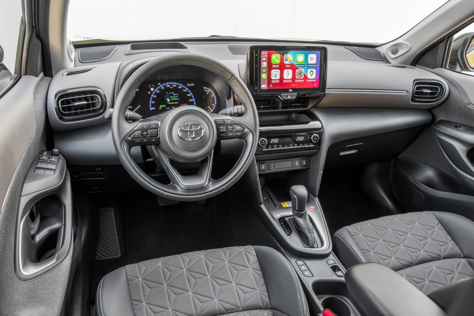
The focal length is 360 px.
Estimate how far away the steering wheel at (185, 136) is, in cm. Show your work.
Edge pixels: (184, 53), (184, 201)
Real span ≈ 37.2 cm
Span in pixels = 201 - 53 = 148 px
Depth = focal length × real span / span in pixels = 360 × 37.2 / 148 = 90.5 cm
